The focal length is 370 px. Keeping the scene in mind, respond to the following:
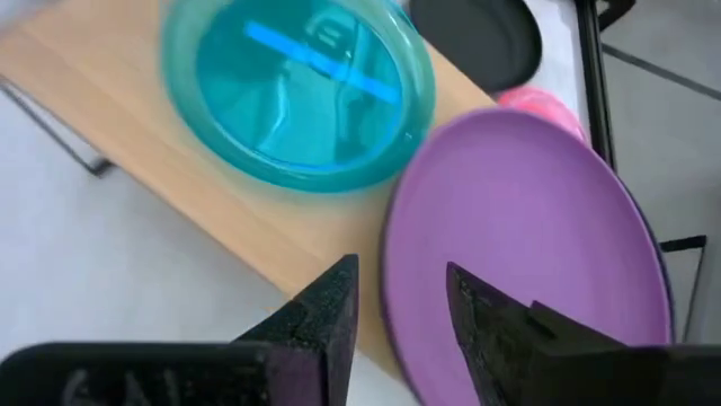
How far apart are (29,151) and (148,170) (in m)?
0.19

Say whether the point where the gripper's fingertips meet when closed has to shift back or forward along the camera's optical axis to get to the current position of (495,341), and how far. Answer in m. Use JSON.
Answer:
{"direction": "back", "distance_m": 0.036}

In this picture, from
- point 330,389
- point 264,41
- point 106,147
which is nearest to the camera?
point 330,389

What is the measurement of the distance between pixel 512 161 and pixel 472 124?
0.04 meters

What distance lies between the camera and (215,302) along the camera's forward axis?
0.30 m

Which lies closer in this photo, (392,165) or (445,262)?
(445,262)

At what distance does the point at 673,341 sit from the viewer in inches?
8.25

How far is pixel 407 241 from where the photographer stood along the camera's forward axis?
177 millimetres

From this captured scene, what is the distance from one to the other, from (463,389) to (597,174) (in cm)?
16.1

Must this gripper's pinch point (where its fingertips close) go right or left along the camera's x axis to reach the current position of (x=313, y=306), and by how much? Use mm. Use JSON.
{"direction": "left", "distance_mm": 20}

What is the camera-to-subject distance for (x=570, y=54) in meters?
0.53

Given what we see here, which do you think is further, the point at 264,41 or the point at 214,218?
the point at 264,41

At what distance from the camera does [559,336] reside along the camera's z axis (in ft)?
0.20

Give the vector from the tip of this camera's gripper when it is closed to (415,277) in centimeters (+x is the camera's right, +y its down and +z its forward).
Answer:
(1.4, 1.7, 6.5)

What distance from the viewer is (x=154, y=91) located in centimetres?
18.4

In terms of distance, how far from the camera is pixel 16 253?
10.39 inches

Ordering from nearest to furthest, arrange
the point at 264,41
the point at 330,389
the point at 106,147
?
the point at 330,389
the point at 106,147
the point at 264,41

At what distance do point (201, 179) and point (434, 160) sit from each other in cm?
11.7

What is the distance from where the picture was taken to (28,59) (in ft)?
0.56

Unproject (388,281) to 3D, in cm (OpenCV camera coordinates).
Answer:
(1.1, 3.3, 15.8)

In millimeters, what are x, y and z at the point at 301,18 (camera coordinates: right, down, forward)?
(-38, -113, 222)

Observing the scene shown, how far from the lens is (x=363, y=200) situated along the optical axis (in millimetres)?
204

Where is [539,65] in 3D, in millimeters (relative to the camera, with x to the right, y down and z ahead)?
(226, -177, 467)

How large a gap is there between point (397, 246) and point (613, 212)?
6.15 inches

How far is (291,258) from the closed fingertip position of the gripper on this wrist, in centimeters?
8.9

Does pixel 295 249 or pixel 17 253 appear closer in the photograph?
pixel 295 249

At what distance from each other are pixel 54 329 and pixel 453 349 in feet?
0.92
